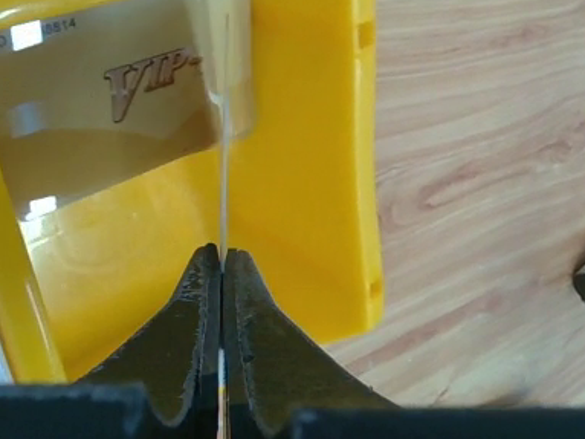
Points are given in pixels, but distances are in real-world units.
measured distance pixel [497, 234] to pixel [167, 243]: 24.8 centimetres.
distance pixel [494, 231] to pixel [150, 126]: 29.1 centimetres.
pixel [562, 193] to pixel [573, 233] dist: 4.8 centimetres.
